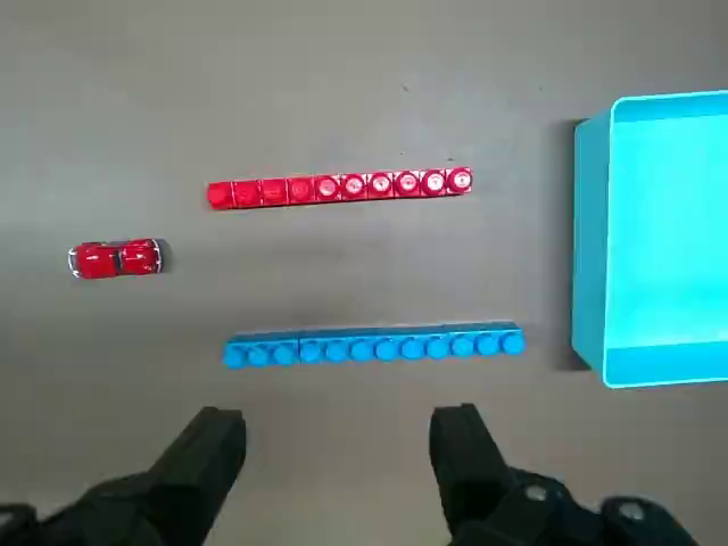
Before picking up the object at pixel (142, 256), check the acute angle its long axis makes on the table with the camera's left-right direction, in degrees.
3°
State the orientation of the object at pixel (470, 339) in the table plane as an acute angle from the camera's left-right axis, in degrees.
3°
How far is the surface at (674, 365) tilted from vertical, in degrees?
4°
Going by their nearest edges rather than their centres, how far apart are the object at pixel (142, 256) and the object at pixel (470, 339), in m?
0.125 m
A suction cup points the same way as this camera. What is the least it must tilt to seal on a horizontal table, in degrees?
9°
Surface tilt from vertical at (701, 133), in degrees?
89°
